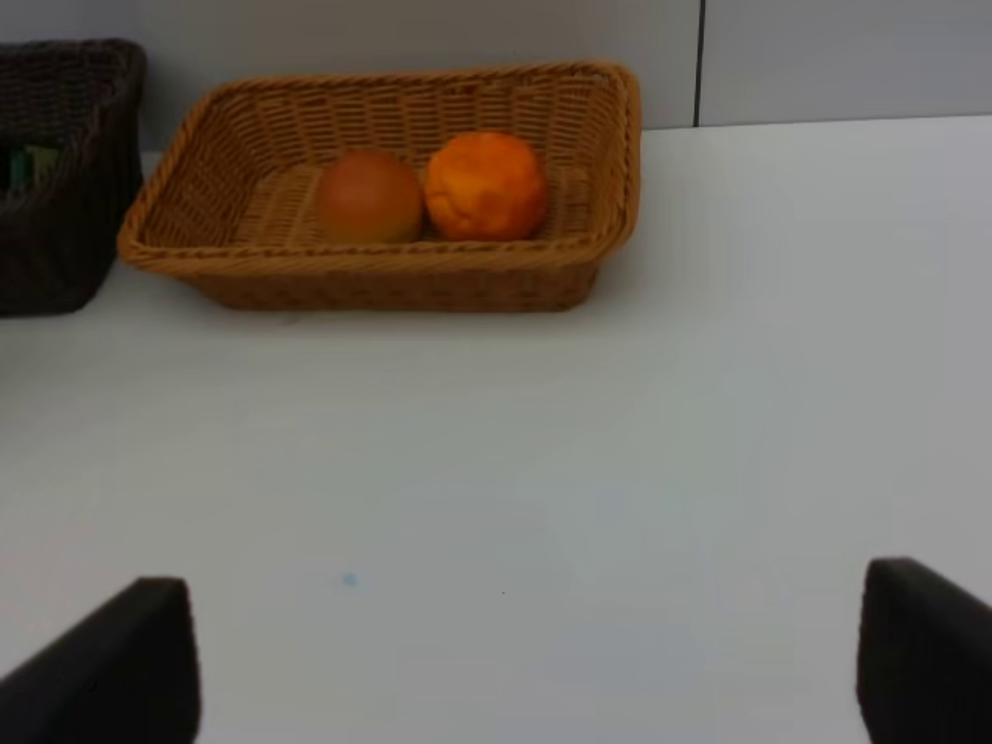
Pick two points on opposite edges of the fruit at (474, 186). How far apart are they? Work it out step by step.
True size ≈ 7.2 cm
Edges: (425, 186), (546, 186)
Size in pixels = 546 − 425 = 121 px
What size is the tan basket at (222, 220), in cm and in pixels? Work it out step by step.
True size ≈ 29.5 cm
Edges: (146, 186), (639, 186)
Size in pixels = 639 − 146 = 493 px
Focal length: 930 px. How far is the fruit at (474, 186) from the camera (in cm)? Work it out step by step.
Depth = focal length × true size / size in pixels = 930 × 7.2 / 121 = 55.3 cm
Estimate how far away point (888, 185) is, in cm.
60.4
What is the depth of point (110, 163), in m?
0.590
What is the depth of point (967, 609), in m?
0.100
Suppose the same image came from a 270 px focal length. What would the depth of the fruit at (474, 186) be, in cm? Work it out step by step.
Depth = focal length × true size / size in pixels = 270 × 7.2 / 121 = 16.1 cm
